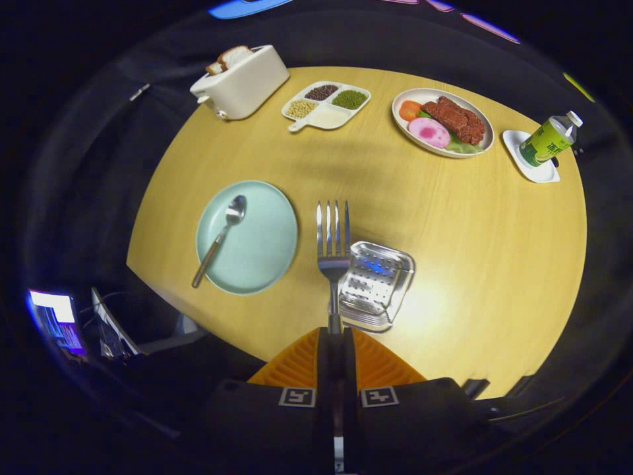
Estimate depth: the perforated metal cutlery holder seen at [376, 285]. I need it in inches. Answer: The perforated metal cutlery holder seen at [376, 285] sits about 10.9 inches away.
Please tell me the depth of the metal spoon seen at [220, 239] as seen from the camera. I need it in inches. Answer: Looks like 14.6 inches.
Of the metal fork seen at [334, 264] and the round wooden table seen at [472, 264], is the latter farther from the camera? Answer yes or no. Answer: yes
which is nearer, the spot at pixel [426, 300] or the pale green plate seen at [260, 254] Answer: the spot at pixel [426, 300]
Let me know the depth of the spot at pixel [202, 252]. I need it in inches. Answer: The camera is 14.7 inches from the spot at pixel [202, 252].
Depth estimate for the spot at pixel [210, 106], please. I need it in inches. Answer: Its depth is about 14.8 inches.
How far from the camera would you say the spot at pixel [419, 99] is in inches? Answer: I'd estimate 12.6 inches.
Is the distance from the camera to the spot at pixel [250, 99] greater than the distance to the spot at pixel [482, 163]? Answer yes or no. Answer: yes
